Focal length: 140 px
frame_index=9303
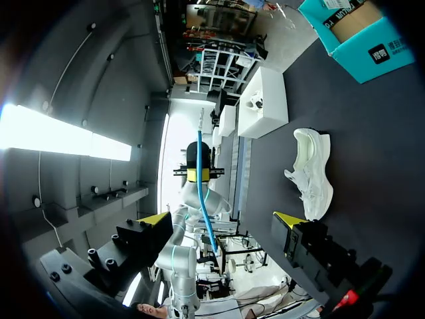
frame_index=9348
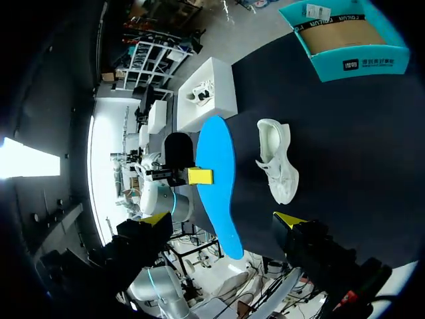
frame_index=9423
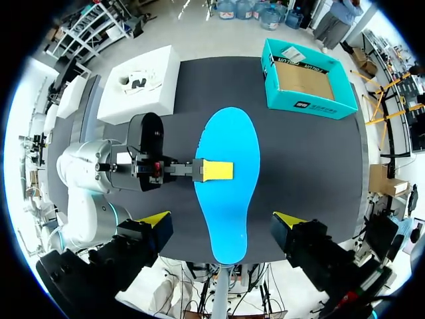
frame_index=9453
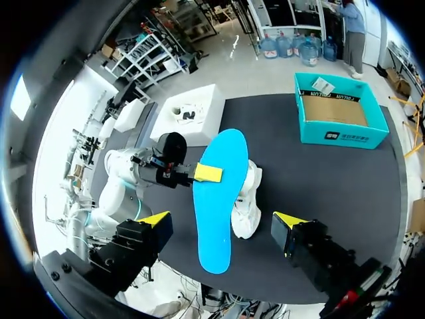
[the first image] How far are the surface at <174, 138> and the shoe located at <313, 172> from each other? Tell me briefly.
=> approx 4.94 m
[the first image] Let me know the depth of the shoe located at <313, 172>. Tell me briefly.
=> Maybe 0.32 m.
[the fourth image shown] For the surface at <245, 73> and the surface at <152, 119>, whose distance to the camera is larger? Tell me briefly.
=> The surface at <245, 73>, it's more distant.
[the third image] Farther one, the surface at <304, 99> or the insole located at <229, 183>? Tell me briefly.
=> The surface at <304, 99>, by depth.
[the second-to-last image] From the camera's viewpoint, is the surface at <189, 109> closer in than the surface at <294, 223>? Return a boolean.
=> false
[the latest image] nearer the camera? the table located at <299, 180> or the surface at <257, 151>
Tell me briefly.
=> The table located at <299, 180> is in front.
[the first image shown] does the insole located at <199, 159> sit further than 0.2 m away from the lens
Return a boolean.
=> true
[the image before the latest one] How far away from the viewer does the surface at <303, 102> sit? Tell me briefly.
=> Its depth is about 0.42 m.
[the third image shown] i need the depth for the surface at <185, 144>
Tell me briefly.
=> Its depth is about 0.54 m.
